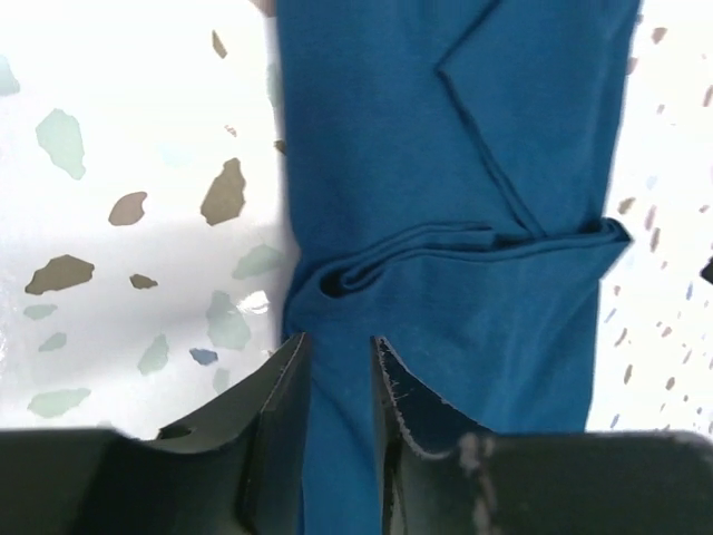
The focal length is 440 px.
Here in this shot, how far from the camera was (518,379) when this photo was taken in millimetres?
266

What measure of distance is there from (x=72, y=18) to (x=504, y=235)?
0.20 metres

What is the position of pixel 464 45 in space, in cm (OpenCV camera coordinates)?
(4.3, -9.8, 18.6)

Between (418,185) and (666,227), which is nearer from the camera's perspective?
(418,185)

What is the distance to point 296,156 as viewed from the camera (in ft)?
0.54

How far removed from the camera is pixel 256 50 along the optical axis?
0.492 feet

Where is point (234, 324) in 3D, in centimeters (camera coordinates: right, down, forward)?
(-5.1, 2.1, 17.2)

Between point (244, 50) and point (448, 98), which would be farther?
point (448, 98)

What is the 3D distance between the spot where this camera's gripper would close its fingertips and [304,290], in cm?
3.5

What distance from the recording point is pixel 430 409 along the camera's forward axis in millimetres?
84

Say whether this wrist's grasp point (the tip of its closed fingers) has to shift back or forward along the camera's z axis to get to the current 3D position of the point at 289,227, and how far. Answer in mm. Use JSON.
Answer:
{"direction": "forward", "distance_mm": 26}

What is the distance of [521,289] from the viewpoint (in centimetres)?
23.7

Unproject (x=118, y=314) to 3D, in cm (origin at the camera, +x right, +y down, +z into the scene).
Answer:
(-8.5, 1.5, 14.9)

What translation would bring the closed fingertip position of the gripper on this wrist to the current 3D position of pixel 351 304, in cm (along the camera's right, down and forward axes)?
(0.3, -1.0, 3.5)

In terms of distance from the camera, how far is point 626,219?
1.000ft

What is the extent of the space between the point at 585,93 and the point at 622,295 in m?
0.17

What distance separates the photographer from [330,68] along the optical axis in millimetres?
158

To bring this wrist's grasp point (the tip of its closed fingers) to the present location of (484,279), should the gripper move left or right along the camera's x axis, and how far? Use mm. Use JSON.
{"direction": "right", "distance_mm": 68}

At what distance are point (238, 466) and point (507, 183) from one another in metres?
0.20

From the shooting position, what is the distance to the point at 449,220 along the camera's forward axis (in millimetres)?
206

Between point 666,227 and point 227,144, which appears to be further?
point 666,227

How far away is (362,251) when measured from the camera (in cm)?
18.3

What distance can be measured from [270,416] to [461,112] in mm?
165

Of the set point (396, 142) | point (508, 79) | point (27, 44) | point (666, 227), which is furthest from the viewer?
point (666, 227)

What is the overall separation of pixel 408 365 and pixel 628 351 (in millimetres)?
249

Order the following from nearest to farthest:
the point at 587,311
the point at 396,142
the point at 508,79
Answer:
the point at 396,142 < the point at 508,79 < the point at 587,311
